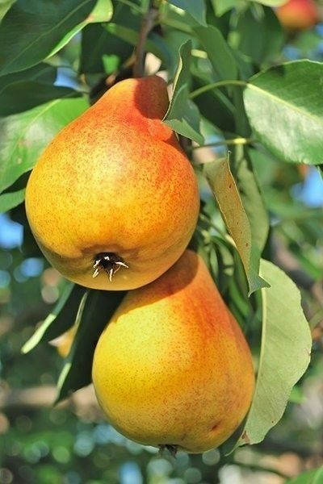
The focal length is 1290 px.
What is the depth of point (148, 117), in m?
0.54
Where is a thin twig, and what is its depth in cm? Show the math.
Location: (224, 143)
Opposite edges: (187, 148), (254, 139)
Size in pixels = √((254 - 187)² + (148 - 139)²) = 68 px
True size ≈ 3.3 cm
Distance = focal length × true size / size in pixels = 1290 × 3.3 / 68 = 62.6 cm
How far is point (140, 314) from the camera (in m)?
0.54
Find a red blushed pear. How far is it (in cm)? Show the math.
Location: (115, 192)
Opposite edges: (94, 287), (139, 79)
Size in pixels = √((139 - 94)² + (287 - 79)²) = 213 px
True size ≈ 8.4 cm
Distance = focal length × true size / size in pixels = 1290 × 8.4 / 213 = 50.9 cm
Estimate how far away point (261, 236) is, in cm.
60.8
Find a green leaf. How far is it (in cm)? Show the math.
Location: (277, 353)
Opposite edges: (261, 440), (288, 277)
Size in pixels = √((288 - 261)² + (440 - 277)²) = 165 px
True size ≈ 7.2 cm
Distance = focal length × true size / size in pixels = 1290 × 7.2 / 165 = 56.3 cm
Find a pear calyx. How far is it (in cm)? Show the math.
Location: (108, 264)
Opposite edges: (93, 266), (124, 262)
Size in pixels = √((124 - 93)² + (266 - 262)²) = 31 px
True size ≈ 1.3 cm
Distance = focal length × true size / size in pixels = 1290 × 1.3 / 31 = 54.1 cm
